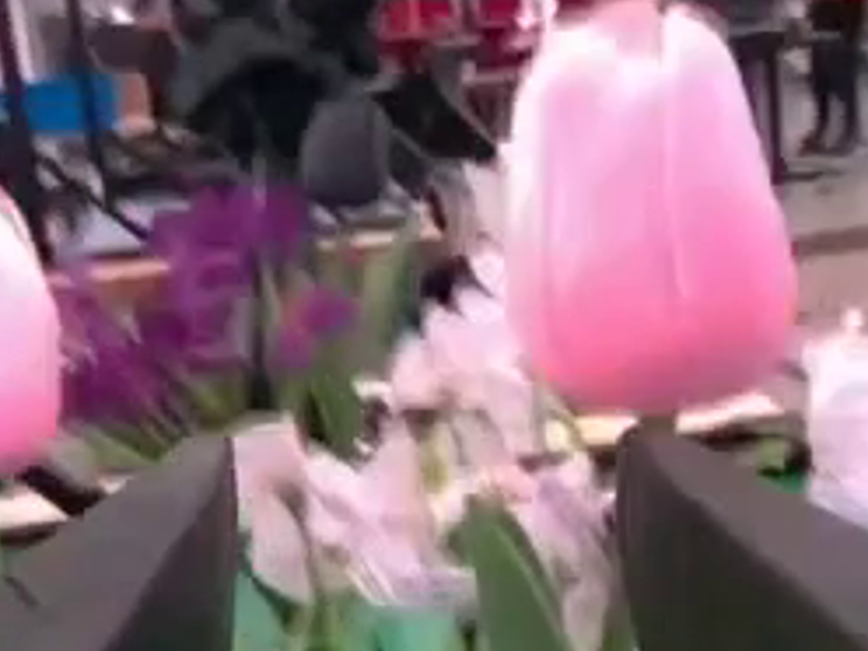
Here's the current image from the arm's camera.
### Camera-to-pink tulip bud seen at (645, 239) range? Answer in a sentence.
The pink tulip bud seen at (645, 239) sits 12.5 cm from the camera.

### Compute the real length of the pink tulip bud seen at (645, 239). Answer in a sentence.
Taking its longest dimension, the pink tulip bud seen at (645, 239) measures about 4.6 cm.

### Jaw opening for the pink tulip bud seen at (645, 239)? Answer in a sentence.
A gripper closing on the pink tulip bud seen at (645, 239) needs an opening of about 3.0 cm.

